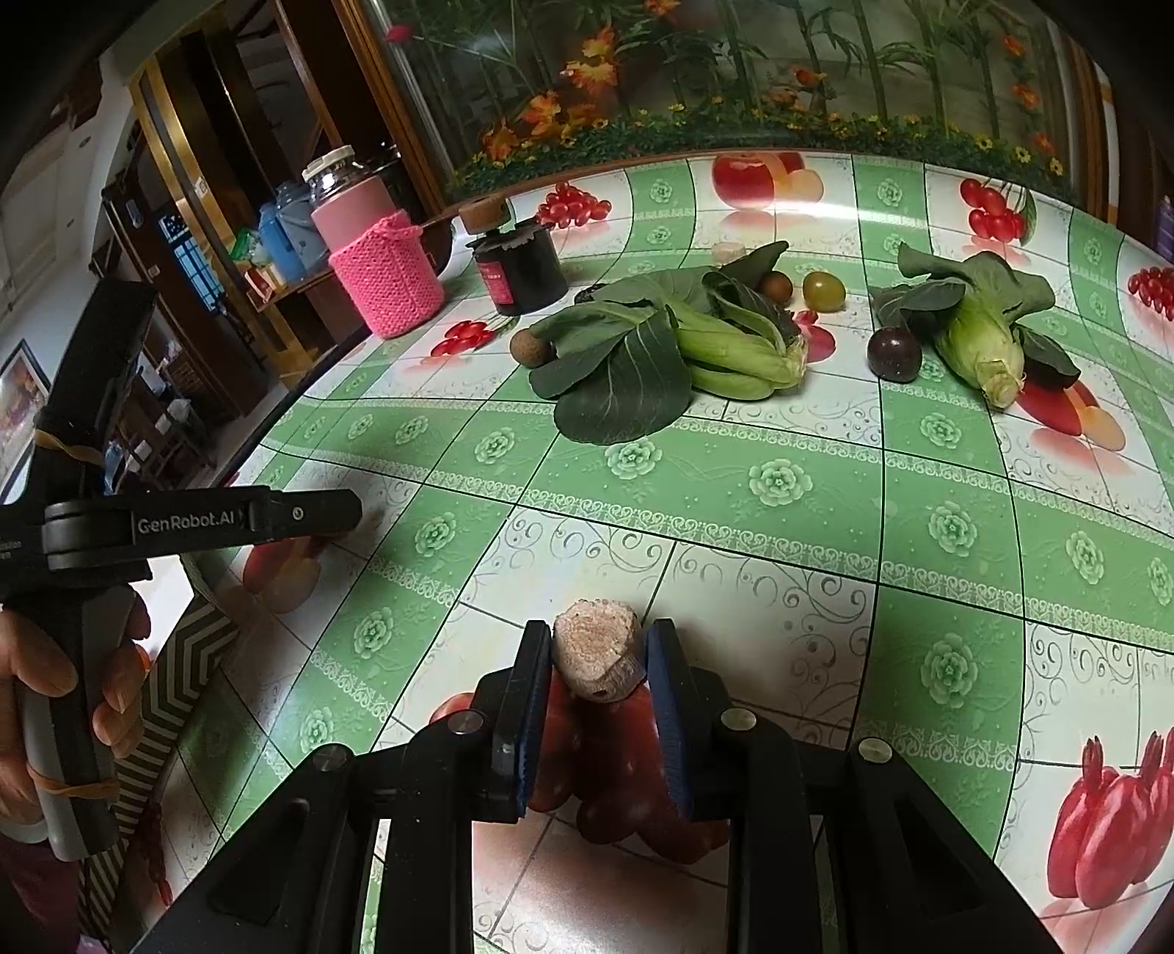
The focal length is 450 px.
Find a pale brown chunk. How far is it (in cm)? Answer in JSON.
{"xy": [596, 652], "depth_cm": 11.2}
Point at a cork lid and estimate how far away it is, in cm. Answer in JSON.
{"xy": [484, 216], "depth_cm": 24.8}
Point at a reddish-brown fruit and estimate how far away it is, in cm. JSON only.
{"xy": [775, 285], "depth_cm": 21.1}
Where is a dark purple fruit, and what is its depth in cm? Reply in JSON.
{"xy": [894, 353], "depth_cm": 15.7}
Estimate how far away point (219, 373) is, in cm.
246.6
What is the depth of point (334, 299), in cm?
121.4
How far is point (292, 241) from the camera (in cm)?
103.7
